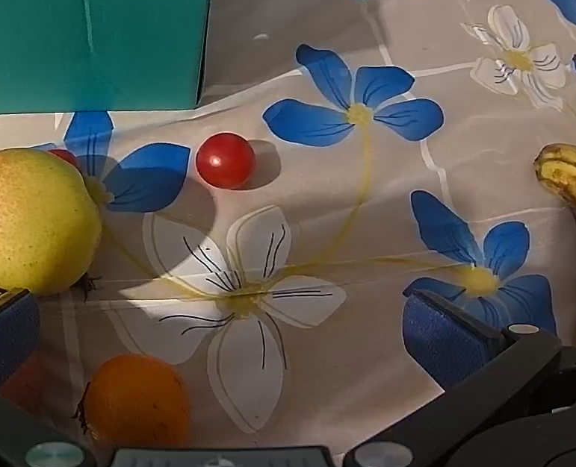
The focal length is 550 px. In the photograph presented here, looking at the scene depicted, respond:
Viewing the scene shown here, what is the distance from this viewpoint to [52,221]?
0.182 m

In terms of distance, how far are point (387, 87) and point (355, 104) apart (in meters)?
0.027

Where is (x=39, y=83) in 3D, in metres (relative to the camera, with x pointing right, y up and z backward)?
(-0.117, 0.069, -0.237)

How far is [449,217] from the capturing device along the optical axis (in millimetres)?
283

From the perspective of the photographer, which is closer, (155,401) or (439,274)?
(155,401)

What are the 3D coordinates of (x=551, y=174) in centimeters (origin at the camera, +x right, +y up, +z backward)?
(15.4, 2.9, -29.8)

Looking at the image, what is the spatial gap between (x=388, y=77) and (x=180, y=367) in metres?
0.203

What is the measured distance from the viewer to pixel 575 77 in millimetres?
364

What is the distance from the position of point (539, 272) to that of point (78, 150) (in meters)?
0.246

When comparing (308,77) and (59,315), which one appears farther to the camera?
(308,77)

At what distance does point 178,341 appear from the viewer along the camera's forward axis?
0.229 meters

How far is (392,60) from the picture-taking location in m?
0.326

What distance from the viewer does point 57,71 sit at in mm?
233

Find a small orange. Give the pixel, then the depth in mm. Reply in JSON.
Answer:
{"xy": [135, 397], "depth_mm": 183}

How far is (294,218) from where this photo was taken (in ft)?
0.865

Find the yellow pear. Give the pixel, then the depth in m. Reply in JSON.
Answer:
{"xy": [19, 220], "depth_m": 0.176}

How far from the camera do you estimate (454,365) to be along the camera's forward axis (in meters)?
0.110

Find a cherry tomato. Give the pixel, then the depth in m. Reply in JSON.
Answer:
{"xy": [225, 160], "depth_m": 0.250}

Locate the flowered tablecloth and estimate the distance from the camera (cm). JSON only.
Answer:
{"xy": [363, 47], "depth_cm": 32.5}

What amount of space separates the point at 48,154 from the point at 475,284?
0.675 ft

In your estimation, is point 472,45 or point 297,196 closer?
point 297,196
